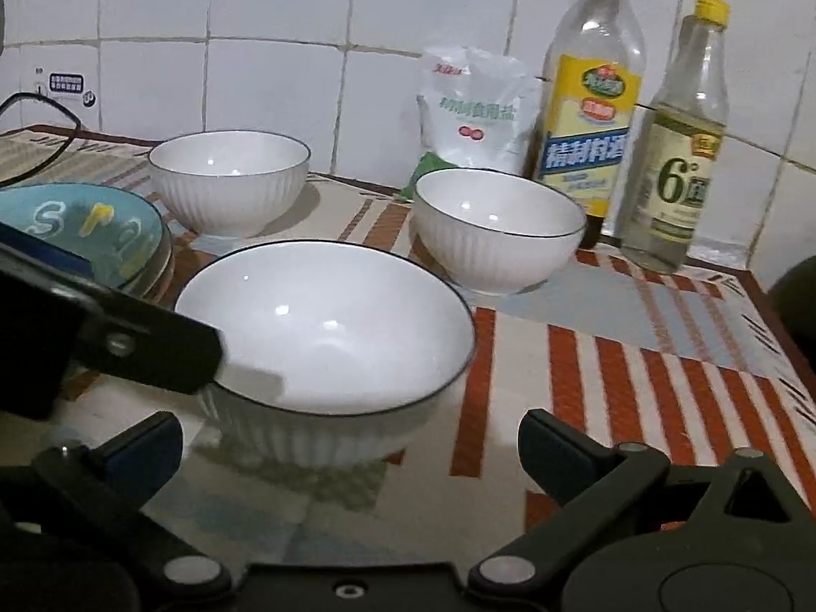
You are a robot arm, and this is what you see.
The estimated width of the white bowl @ (231, 182) is 10 centimeters.
